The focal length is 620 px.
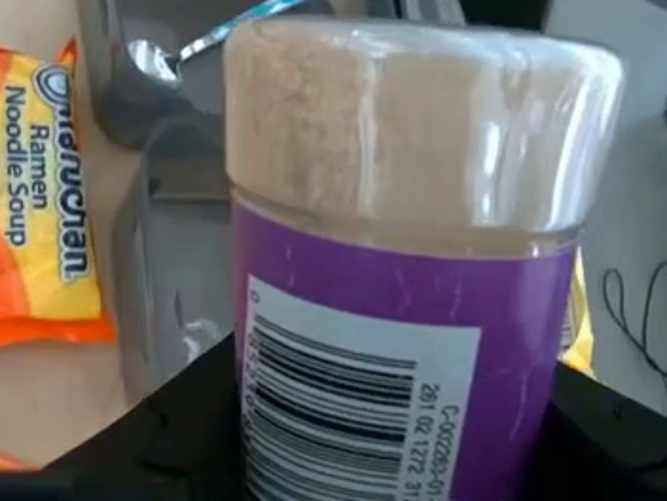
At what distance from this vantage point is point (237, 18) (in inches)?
14.84

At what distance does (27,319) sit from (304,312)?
228 millimetres

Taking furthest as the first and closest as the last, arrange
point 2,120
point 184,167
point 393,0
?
point 393,0
point 184,167
point 2,120

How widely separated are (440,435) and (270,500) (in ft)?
0.071

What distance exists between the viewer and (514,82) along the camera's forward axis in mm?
54

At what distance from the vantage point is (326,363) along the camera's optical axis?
63 millimetres

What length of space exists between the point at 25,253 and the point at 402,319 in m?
0.236

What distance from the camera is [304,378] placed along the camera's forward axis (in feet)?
0.211

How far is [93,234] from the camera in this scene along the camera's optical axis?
298mm

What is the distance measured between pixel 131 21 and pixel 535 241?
0.333 m

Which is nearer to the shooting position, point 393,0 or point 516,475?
point 516,475

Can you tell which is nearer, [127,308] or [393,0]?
[127,308]

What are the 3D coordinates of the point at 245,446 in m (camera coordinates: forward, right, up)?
(0.074, -0.011, -0.024)

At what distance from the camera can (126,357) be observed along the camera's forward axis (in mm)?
278

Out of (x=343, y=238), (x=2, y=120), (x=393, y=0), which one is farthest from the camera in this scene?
(x=393, y=0)

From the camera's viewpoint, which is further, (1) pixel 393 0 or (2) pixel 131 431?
(1) pixel 393 0

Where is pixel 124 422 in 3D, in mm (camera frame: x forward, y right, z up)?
(68, -24, -19)

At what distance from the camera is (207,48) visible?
359 millimetres

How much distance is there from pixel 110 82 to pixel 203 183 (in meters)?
0.079

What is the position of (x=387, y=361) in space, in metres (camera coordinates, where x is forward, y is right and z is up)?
(0.062, 0.005, -0.011)

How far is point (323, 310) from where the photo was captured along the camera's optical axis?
6.1 centimetres

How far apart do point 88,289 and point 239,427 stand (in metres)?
0.215

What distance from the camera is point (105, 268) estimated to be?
29.6cm
